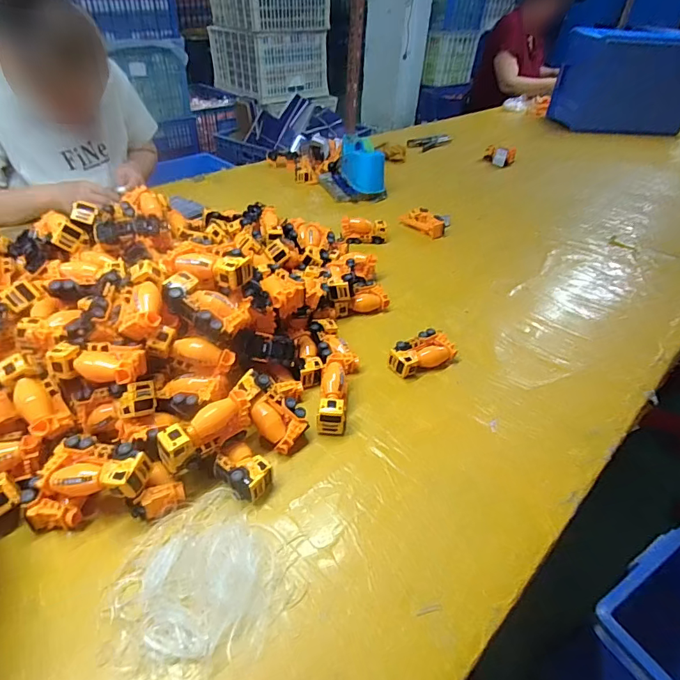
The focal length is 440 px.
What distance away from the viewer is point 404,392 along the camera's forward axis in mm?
639

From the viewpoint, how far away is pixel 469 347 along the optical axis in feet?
2.477

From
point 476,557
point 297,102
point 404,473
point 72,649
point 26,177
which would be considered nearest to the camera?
point 72,649

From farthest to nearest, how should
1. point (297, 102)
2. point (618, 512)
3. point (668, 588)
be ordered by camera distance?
point (297, 102)
point (618, 512)
point (668, 588)

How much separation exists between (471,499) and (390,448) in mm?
113

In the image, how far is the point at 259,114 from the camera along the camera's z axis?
2574 millimetres

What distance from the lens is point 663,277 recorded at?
3.153 feet

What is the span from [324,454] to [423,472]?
12.4 centimetres

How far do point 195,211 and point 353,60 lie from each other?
2.828 feet

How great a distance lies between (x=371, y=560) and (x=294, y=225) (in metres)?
0.660

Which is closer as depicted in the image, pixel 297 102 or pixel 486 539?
pixel 486 539

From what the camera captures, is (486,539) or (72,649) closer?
(72,649)

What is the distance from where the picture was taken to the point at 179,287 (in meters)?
0.523

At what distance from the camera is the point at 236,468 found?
1.606ft

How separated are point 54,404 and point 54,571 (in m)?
0.181

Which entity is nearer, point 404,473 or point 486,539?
point 486,539

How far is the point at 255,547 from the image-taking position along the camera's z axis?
444 millimetres

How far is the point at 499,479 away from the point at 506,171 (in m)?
1.404

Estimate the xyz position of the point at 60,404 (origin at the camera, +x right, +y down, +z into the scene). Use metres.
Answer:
(-0.330, 0.076, 0.515)

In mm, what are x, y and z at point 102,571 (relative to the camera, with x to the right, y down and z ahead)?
(-237, 231, 434)

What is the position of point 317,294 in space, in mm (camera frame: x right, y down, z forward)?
(-36, -74, 703)

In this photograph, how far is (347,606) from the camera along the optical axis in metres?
0.414

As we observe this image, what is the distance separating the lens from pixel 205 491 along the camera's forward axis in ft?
1.636
